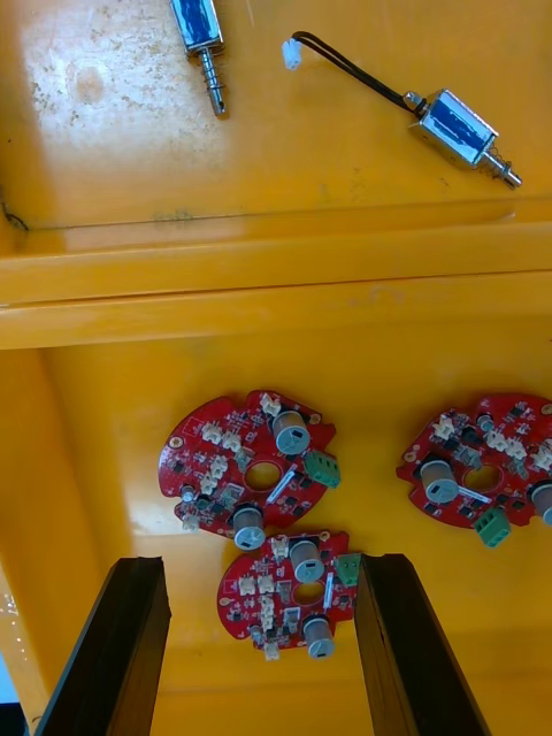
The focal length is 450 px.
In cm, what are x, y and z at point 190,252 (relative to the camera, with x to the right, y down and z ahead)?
(-2.4, -3.3, 14.3)

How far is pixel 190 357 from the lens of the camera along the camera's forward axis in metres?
0.223

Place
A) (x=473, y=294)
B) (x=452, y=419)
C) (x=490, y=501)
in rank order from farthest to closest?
(x=490, y=501), (x=452, y=419), (x=473, y=294)

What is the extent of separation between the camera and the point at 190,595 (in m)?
0.279

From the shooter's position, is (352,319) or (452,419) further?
(452,419)

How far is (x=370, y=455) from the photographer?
0.243 meters

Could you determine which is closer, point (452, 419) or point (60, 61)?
point (60, 61)

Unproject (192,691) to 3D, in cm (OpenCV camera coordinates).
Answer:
(-5.0, 23.1, 30.8)

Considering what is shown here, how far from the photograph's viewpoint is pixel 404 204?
19.9 centimetres

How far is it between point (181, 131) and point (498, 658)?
1.211 ft

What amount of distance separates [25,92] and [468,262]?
0.185 m

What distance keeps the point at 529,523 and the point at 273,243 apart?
233 millimetres

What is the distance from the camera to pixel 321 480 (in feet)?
0.745

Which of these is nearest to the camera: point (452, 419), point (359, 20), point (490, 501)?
point (359, 20)

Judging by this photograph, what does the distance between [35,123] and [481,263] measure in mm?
184

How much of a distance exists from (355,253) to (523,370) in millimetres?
137

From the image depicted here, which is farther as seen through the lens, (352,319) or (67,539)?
(67,539)

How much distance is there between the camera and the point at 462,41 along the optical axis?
0.178 m

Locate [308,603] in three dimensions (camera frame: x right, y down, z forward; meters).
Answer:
(0.026, 0.146, 0.266)

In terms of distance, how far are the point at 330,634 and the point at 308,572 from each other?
57mm

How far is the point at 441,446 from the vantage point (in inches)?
9.08

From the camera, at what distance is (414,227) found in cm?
14.4

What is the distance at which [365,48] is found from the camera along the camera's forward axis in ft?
0.585
